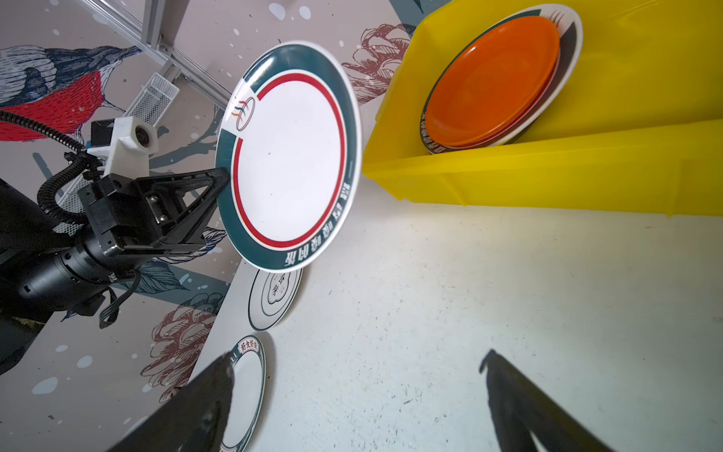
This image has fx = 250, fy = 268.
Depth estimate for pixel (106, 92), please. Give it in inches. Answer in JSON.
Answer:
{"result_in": 23.6}
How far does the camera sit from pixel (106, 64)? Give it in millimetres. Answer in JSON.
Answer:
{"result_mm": 602}
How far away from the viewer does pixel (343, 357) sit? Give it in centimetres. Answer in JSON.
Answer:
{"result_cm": 33.3}
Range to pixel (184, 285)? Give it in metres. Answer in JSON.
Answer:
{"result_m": 0.690}
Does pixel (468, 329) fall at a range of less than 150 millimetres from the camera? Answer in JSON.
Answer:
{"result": false}
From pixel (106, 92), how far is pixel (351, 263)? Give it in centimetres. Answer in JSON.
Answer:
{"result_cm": 71.3}
